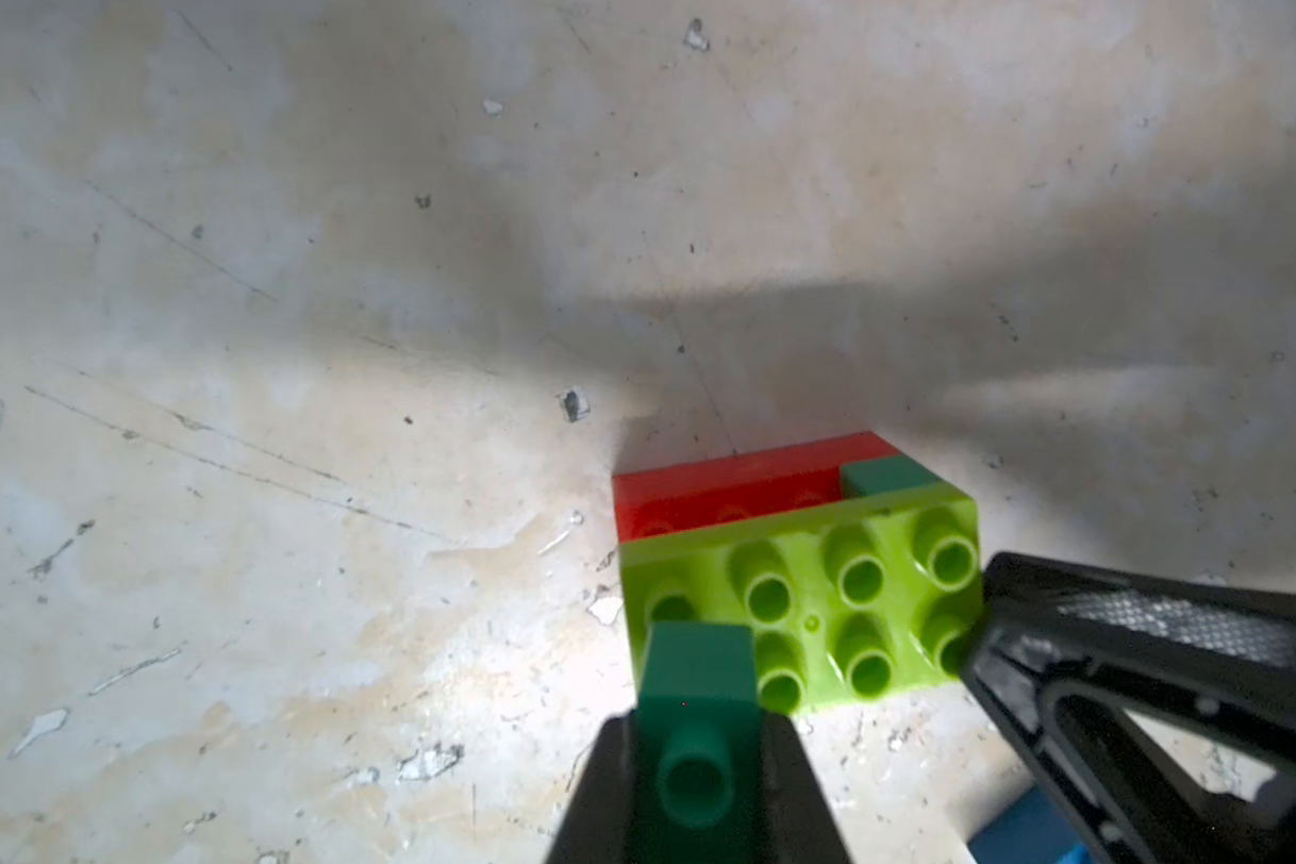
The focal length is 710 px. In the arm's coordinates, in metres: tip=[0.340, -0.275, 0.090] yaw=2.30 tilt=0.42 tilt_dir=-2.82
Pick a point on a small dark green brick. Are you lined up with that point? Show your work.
Small dark green brick: at (697, 666)
Going straight down, the gripper lands at: (681, 646)
Offset right in the picture ≈ -0.001 m
Offset up in the picture ≈ 0.013 m (as if seen from straight overhead; perspective puts the point's pixel below the landing spot)
Picture right, in the arm's axes = (cos(yaw), sin(yaw)) = (cos(2.30), sin(2.30)) = (-0.666, 0.746)
Picture up, in the arm's axes = (-sin(yaw), cos(yaw)) = (-0.746, -0.666)
Move = offset right × picture right + offset up × picture up = -0.001 × (-0.666, 0.746) + 0.013 × (-0.746, -0.666) = (-0.009, -0.009) m
Target = tip + move = (0.340, -0.275) + (-0.009, -0.009) = (0.331, -0.284) m
Distance to move = √((-0.009)² + (-0.009)²) = 0.013 m
Lined up (within 0.02 m)? 0.013 < 0.02, so yes
